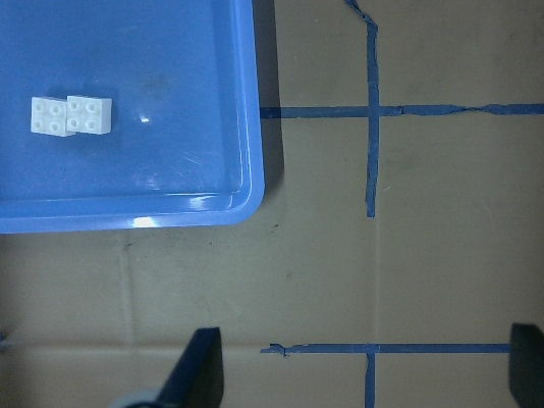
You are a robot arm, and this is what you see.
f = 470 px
Question: Would the gripper still be short of the white block located at (89, 113) after advancing 50cm in the direction it points?
Answer: no

Question: The white block located at (89, 113) sideways from the fingers: how far? Reply in plain English.
Answer: Estimate: 23cm left.

Question: If the gripper were to line up with the blue tray located at (125, 11), would it shift left or right? Reply in plain English.
Answer: left

Question: Up or down, and how much, to bring the fingers in line with the white block located at (89, 113) in the wrist camera picture? Reply in plain English.
Answer: Moving 7cm up aligns it.

